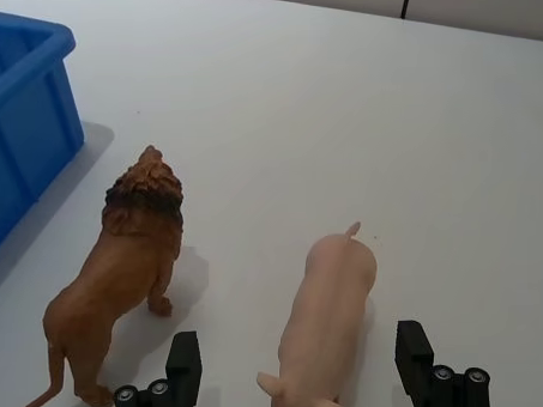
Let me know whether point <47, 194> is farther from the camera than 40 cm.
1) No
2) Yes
1)
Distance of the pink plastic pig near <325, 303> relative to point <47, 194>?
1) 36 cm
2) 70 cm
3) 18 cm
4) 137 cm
3)
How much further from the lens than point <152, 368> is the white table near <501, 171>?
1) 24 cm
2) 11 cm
2)
